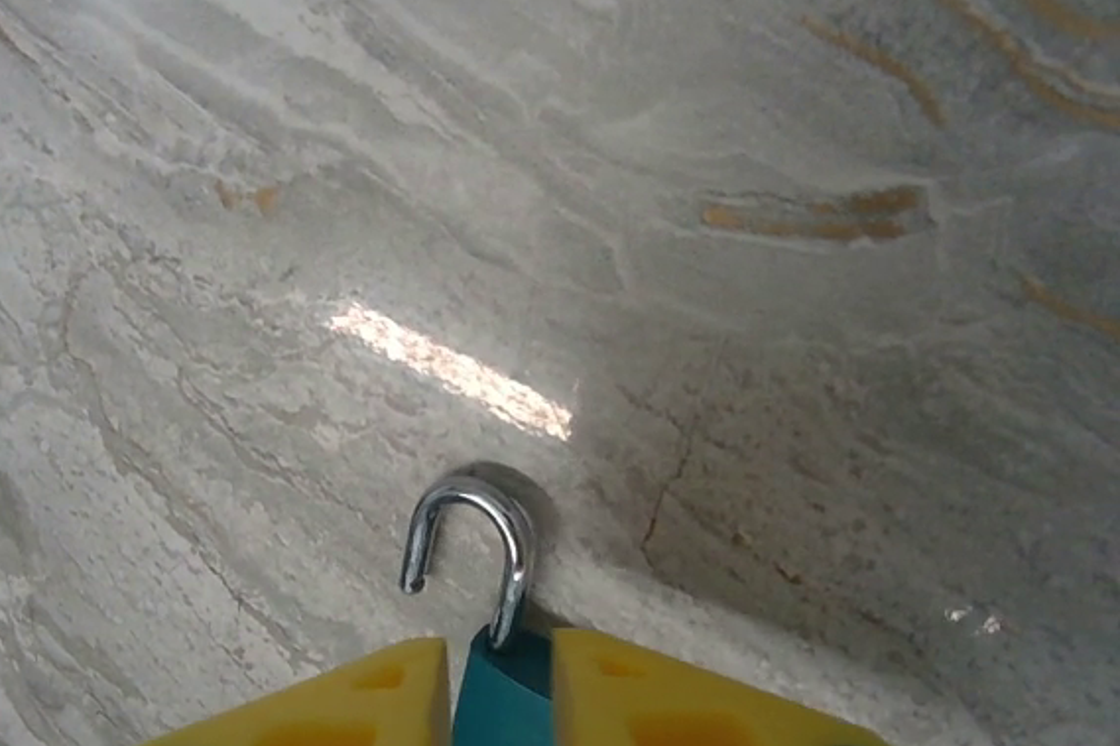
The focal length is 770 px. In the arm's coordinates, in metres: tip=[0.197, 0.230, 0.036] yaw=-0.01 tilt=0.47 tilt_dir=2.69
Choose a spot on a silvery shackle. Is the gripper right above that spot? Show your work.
Silvery shackle: pixel (520, 546)
Spot straight below the gripper: (564, 583)
Error right in the picture ≈ -0.006 m
Error up in the picture ≈ 0.006 m
Picture right, in the arm's axes = (cos(yaw), sin(yaw)) = (cos(-0.01), sin(-0.01)) = (1.000, -0.010)
Picture up, in the arm's axes = (-sin(yaw), cos(yaw)) = (0.010, 1.000)
Move = error right × picture right + error up × picture up = -0.006 × (1.000, -0.010) + 0.006 × (0.010, 1.000) = (-0.006, 0.006) m
Target = tip + move = (0.197, 0.230) + (-0.006, 0.006) = (0.191, 0.236) m
Length of the move = √((-0.006)² + 0.006²) = 0.008 m
Lined up (within 0.02 m)? 0.008 < 0.02, so yes
